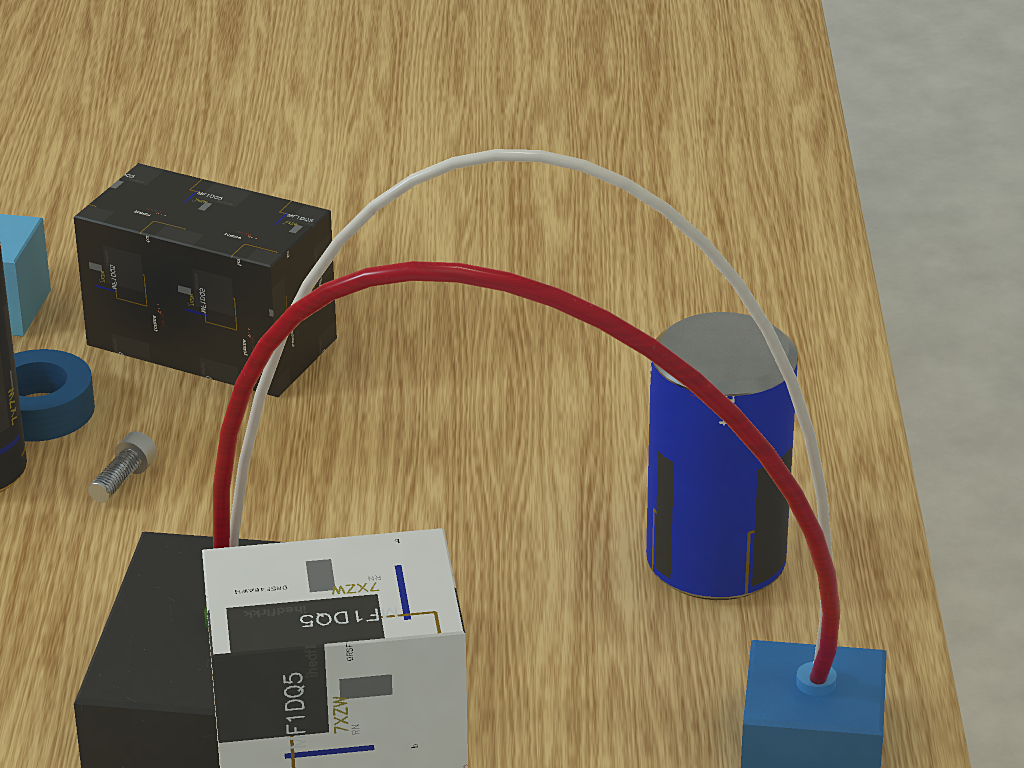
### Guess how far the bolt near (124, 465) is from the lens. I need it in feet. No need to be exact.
Maybe 5 feet.

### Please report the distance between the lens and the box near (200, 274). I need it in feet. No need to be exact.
5 feet from the camera.

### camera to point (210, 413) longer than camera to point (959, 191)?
no

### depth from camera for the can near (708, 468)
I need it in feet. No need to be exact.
I'd say 4 feet.

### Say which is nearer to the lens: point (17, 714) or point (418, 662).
That's point (418, 662).

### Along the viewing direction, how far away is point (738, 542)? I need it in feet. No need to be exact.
Approximately 4 feet.

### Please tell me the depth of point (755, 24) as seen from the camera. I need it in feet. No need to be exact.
It's 6 feet away.

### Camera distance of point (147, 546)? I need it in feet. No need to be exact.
Close to 4 feet.

